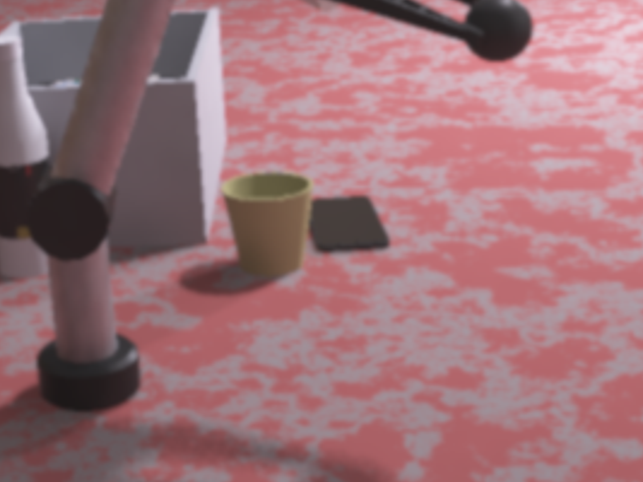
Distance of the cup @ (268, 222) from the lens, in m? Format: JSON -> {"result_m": 1.23}
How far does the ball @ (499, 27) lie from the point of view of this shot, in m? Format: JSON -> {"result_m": 0.94}
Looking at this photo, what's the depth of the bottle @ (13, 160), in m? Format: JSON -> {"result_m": 1.23}
